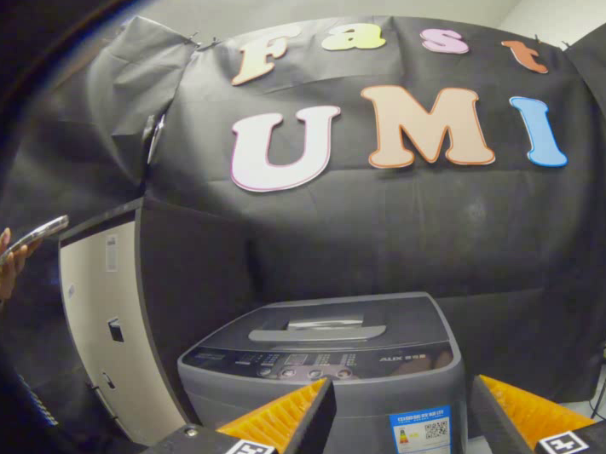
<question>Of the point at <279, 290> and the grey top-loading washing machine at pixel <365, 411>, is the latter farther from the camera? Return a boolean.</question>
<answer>false</answer>
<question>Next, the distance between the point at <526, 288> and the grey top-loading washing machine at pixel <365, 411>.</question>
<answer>about 623 mm</answer>
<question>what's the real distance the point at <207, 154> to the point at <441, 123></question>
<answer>about 686 mm</answer>
